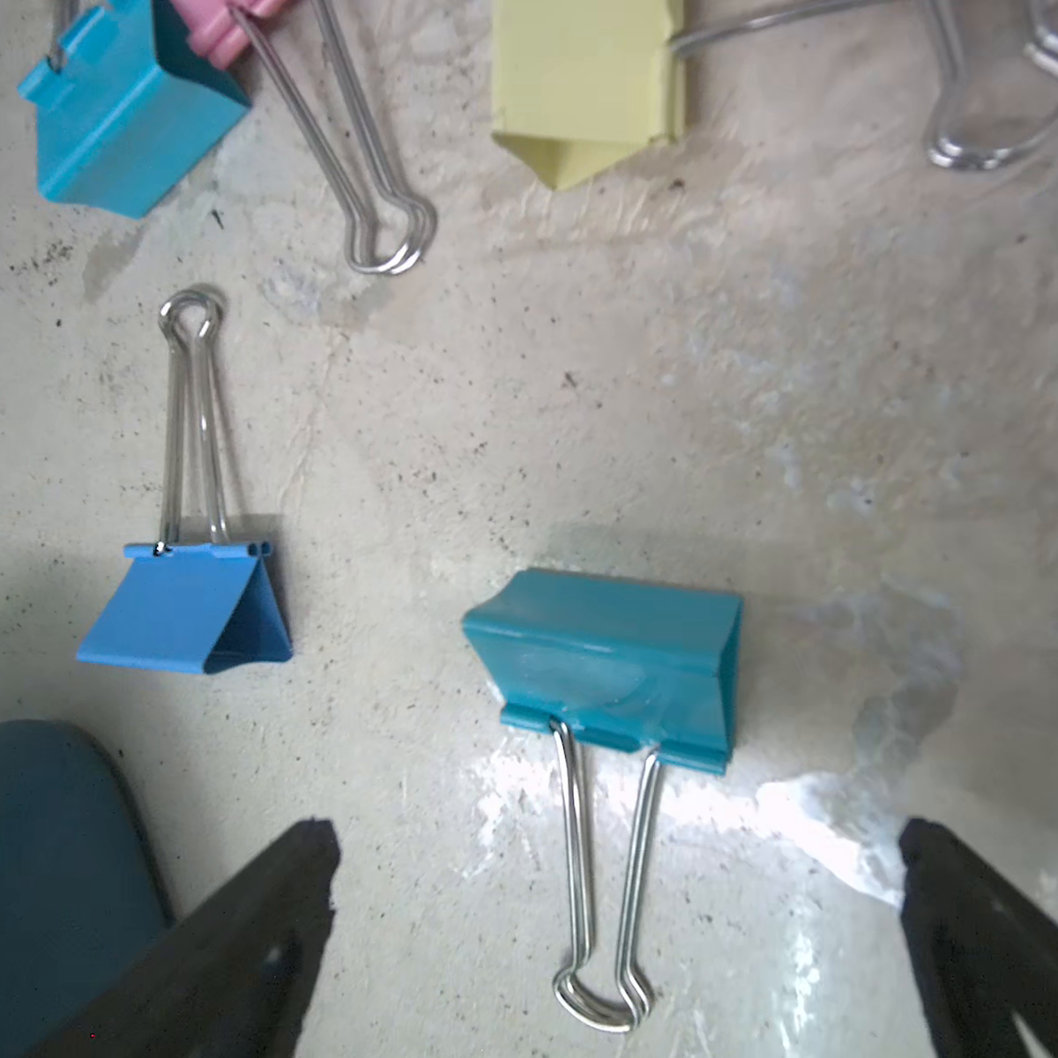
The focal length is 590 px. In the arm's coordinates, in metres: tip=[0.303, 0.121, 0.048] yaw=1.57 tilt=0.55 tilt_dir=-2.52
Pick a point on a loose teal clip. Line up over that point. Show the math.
Loose teal clip: at (605, 656)
Going straight down, the gripper lands at: (676, 770)
Error right in the picture ≈ -0.007 m
Error up in the picture ≈ 0.028 m
Picture right, in the arm's axes = (cos(yaw), sin(yaw)) = (cos(1.57), sin(1.57)) = (0.001, 1.000)
Picture up, in the arm's axes = (-sin(yaw), cos(yaw)) = (-1.000, 0.001)
Move = error right × picture right + error up × picture up = -0.007 × (0.001, 1.000) + 0.028 × (-1.000, 0.001) = (-0.028, -0.007) m
Target = tip + move = (0.303, 0.121) + (-0.028, -0.007) = (0.275, 0.114) m
Distance to move = √((-0.028)² + (-0.007)²) = 0.029 m
Lined up before moving (within 0.02 m)? 0.029 ≥ 0.02, so no
